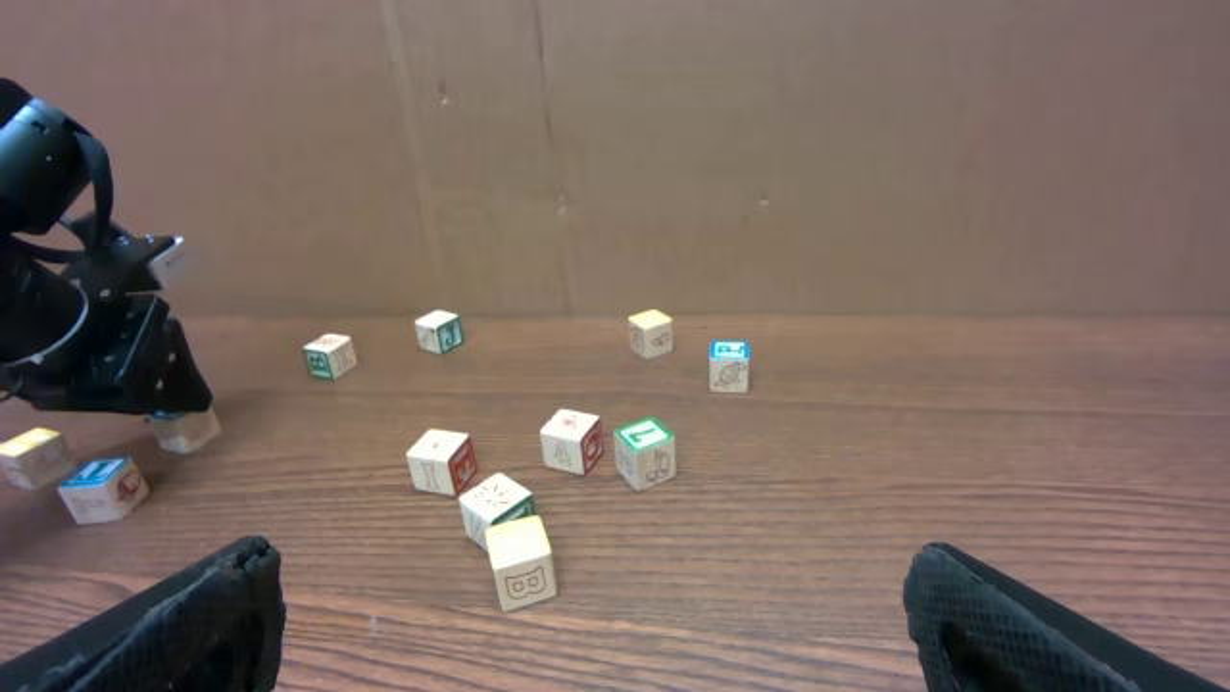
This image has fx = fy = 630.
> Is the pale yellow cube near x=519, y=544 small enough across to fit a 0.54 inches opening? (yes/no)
no
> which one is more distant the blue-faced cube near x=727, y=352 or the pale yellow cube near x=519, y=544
the blue-faced cube
